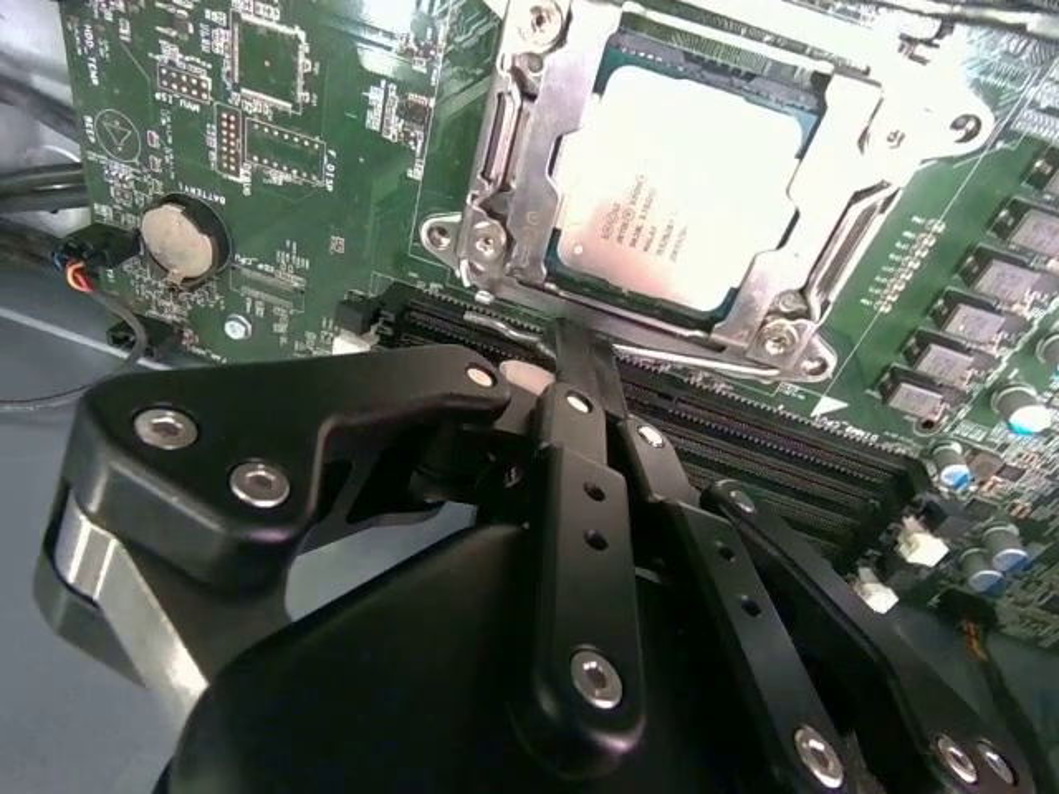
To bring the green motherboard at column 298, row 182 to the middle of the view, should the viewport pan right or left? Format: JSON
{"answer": "left"}
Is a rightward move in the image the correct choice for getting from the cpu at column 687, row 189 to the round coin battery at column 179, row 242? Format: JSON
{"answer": "no"}
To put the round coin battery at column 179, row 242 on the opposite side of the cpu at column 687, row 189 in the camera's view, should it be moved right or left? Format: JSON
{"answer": "right"}
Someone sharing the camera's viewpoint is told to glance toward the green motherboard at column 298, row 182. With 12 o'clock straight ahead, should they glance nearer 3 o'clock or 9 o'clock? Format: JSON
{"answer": "9 o'clock"}
